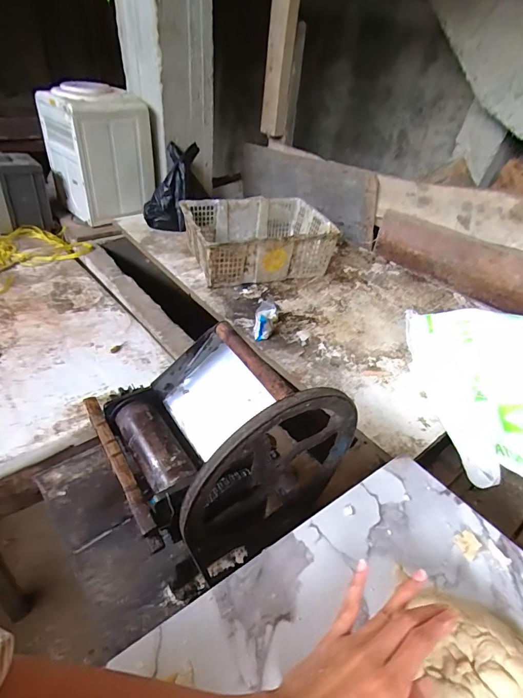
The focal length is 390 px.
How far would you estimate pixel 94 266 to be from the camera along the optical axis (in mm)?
1374

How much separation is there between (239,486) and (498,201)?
125.0cm

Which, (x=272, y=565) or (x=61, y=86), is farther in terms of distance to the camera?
(x=61, y=86)

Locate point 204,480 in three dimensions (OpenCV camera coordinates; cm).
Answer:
(-5.8, 13.3, 39.8)

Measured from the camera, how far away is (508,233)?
4.123 feet

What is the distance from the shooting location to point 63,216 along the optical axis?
164.5 centimetres

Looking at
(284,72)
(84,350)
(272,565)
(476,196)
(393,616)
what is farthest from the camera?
(284,72)

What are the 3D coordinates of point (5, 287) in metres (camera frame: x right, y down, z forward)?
(-0.764, -0.183, 1.174)

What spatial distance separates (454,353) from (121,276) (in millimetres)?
1036

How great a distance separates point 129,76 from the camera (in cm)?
152.0

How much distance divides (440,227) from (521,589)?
4.124 ft

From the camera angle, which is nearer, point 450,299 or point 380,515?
point 380,515

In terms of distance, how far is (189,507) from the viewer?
40.8cm

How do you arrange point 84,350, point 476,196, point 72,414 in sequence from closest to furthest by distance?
point 72,414
point 84,350
point 476,196

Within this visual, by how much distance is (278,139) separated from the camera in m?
1.878

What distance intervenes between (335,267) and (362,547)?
3.788 ft

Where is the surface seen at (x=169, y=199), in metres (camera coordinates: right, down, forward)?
(-0.356, -0.579, 1.520)

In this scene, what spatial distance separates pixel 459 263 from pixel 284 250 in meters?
0.634

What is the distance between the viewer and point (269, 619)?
370mm

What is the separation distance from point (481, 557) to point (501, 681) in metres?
0.145

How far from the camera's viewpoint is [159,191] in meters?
1.504

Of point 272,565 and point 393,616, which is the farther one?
point 272,565

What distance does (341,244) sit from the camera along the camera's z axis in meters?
1.612
